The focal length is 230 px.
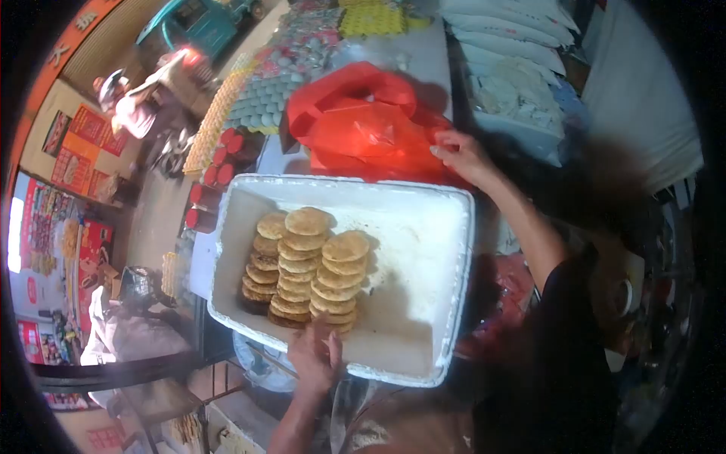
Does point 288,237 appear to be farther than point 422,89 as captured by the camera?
No

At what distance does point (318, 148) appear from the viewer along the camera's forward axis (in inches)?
19.73

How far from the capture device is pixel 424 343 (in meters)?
0.450

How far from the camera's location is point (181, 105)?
4.847 feet

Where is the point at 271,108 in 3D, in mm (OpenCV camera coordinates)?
(-287, -409, 663)

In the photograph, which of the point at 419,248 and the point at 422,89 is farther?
the point at 422,89

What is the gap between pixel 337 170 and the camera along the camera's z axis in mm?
488

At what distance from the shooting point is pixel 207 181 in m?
0.635

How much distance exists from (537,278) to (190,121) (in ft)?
8.681

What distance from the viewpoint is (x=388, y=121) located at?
459mm

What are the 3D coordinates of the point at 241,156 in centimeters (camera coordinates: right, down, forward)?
(-36.5, -23.4, 64.0)

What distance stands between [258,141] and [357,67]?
407 millimetres

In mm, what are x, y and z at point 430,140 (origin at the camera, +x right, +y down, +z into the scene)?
(162, -199, 470)

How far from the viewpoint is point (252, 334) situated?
39.2 cm

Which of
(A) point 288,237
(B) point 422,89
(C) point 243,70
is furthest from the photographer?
(C) point 243,70

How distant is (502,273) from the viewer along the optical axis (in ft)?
1.577

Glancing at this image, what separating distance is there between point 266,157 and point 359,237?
1.382 feet

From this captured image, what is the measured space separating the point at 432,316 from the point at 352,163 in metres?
0.377

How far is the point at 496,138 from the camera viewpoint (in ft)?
2.608

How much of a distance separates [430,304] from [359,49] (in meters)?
0.855

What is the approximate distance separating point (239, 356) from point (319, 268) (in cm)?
69.5

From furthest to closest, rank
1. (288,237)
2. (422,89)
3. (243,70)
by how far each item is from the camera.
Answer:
(243,70) → (422,89) → (288,237)
